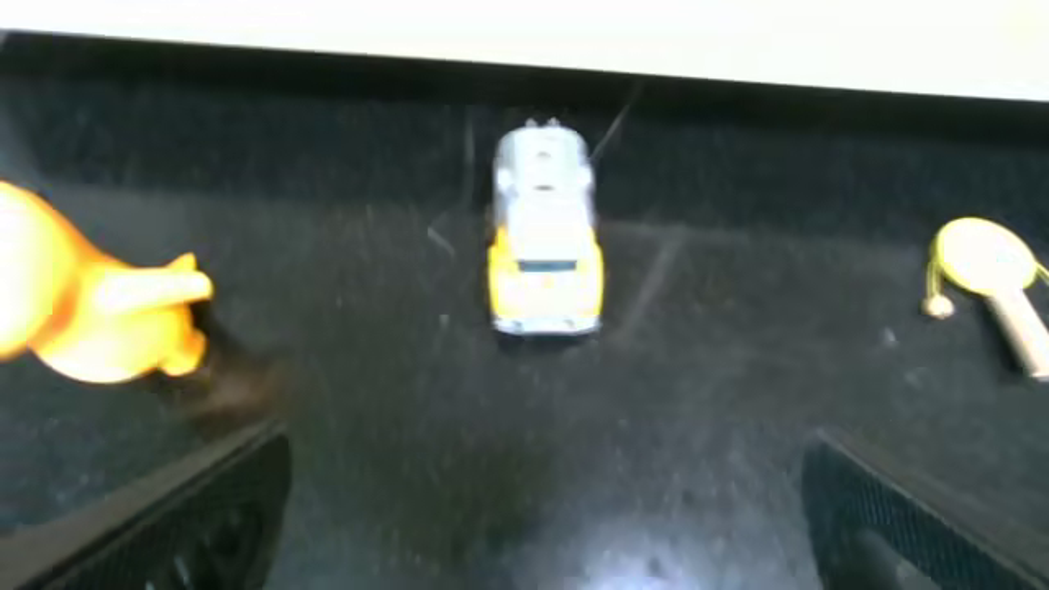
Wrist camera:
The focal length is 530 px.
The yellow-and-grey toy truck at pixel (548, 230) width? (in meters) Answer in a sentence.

The physical width of the yellow-and-grey toy truck at pixel (548, 230) comes out to 0.052 meters.

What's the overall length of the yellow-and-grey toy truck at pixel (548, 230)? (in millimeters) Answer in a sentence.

The length of the yellow-and-grey toy truck at pixel (548, 230) is about 112 millimeters.

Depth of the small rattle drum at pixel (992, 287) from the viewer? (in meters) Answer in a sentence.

The range from the camera to the small rattle drum at pixel (992, 287) is 0.317 meters.

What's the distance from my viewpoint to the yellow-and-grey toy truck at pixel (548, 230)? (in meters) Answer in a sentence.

In camera coordinates, the yellow-and-grey toy truck at pixel (548, 230) has a depth of 0.259 meters.

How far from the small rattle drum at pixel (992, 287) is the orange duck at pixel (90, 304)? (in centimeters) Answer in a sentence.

The distance of the orange duck at pixel (90, 304) from the small rattle drum at pixel (992, 287) is about 47.7 centimeters.

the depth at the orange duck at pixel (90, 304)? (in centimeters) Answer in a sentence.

The camera is separated from the orange duck at pixel (90, 304) by 22.2 centimeters.

